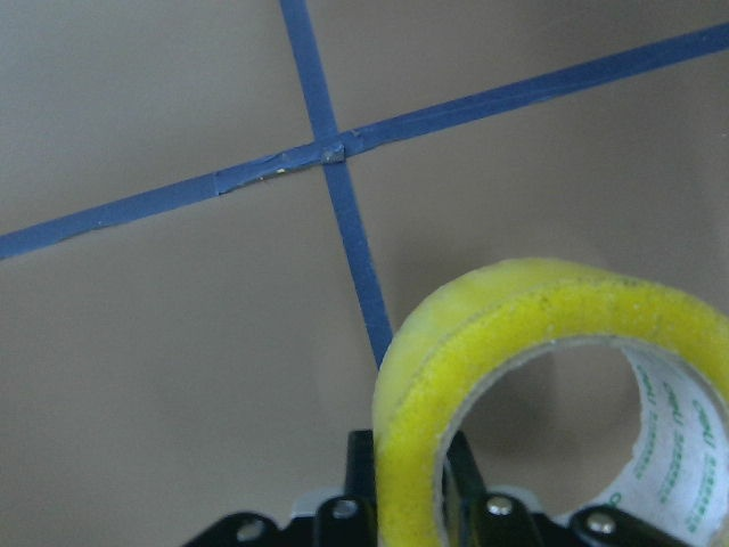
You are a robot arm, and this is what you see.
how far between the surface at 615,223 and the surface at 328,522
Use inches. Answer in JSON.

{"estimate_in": 6.5}

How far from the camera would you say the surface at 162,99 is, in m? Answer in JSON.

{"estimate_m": 0.215}

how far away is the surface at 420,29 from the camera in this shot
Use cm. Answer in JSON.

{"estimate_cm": 20.8}

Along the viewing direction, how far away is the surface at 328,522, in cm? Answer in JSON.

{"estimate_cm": 10.9}

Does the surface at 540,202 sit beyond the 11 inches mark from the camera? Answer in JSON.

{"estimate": false}

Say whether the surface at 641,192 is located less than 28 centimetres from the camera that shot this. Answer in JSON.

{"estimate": true}

